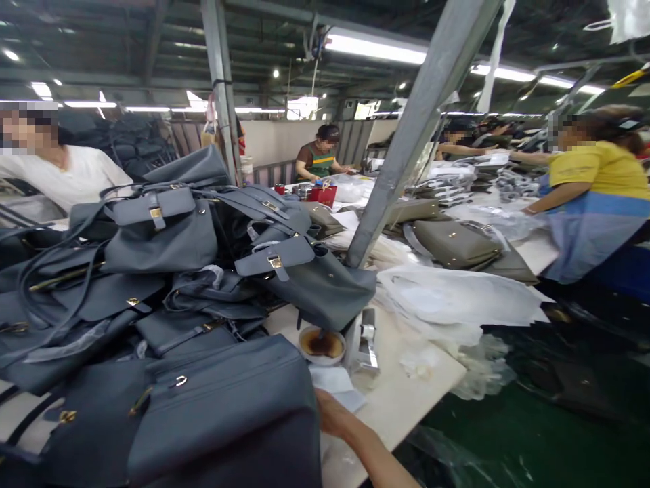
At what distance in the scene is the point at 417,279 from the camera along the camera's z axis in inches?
34.05

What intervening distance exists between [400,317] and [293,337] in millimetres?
318

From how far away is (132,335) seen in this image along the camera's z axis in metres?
0.393

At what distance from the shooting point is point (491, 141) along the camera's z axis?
10.154 ft

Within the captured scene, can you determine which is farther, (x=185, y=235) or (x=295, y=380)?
(x=185, y=235)

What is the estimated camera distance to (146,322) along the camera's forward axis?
1.282ft

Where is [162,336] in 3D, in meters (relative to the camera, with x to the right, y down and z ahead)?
(-0.338, 0.261, 0.383)

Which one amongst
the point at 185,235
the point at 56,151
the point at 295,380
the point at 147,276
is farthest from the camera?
the point at 56,151

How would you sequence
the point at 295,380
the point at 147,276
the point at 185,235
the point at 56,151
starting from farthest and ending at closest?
the point at 56,151, the point at 147,276, the point at 185,235, the point at 295,380

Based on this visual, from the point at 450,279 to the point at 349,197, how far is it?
1026 mm

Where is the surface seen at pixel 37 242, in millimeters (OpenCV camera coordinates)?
(-1091, -5, 571)

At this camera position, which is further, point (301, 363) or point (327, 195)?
point (327, 195)

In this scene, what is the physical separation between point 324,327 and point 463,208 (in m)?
1.351

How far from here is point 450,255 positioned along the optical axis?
0.951 meters

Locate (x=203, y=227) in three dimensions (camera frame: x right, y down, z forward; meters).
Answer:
(-0.302, -0.056, 0.479)

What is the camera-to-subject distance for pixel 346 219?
102.3cm

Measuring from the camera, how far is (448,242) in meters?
0.964

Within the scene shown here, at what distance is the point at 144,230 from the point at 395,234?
105.3cm

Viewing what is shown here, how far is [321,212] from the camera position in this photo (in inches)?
36.68

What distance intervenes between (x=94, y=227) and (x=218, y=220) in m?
0.400

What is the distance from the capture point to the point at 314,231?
68.7 cm

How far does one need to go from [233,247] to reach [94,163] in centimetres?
113.0

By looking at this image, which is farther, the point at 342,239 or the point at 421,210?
the point at 421,210
